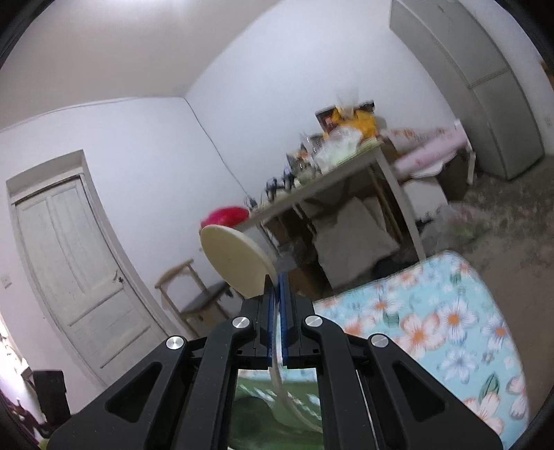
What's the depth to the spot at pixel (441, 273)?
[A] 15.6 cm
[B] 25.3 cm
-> B
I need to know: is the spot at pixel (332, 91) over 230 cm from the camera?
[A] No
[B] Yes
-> A
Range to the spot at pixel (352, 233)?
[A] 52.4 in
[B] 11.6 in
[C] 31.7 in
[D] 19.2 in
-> A
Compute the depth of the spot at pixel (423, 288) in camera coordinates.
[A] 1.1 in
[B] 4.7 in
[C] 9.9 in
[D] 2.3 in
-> C
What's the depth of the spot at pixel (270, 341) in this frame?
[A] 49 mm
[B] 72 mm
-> B
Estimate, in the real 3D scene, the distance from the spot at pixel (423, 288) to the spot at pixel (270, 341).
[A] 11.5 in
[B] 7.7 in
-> A
